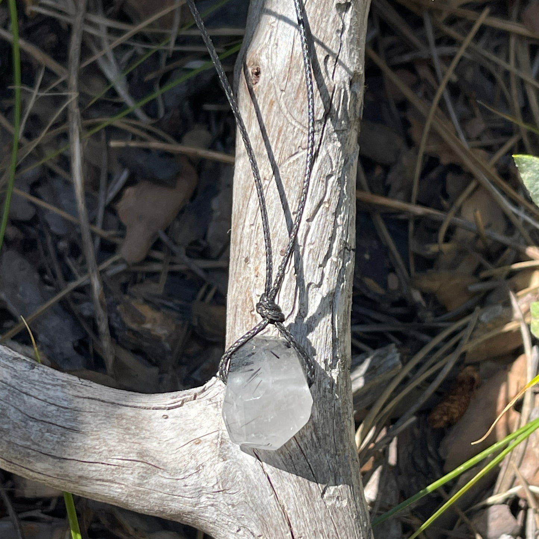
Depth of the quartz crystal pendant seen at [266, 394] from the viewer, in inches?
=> 6.7
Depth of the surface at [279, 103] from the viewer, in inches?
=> 7.5
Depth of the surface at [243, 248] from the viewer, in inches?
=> 7.5
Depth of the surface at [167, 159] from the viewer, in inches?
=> 9.3
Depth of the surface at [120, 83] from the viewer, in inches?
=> 9.3
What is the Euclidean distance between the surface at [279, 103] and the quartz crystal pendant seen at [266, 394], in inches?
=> 2.7
